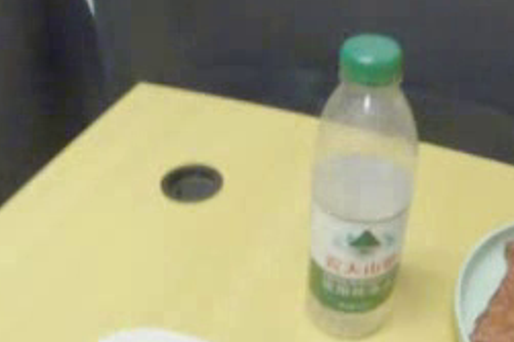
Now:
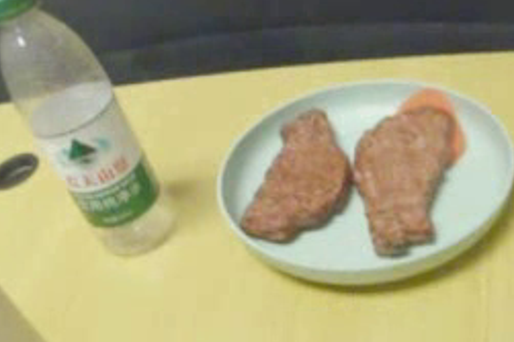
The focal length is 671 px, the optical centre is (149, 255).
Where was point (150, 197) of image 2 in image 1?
[389, 292]
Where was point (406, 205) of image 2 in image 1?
out of view
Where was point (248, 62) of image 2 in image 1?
[442, 124]
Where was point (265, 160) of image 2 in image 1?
[491, 278]
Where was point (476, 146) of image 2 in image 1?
out of view
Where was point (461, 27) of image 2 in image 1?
out of view
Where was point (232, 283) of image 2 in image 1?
out of view
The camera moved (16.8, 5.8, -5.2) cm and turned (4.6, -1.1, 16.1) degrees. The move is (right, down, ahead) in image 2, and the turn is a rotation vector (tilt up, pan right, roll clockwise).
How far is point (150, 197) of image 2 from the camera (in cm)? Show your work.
Same point in image 1: (389, 292)
Lens distortion: too large to triangulate
Depth by eye: about 46.8 cm
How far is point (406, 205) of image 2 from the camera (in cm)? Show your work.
Same point in image 1: out of view, so can't triangulate
Depth by eye: about 40.0 cm
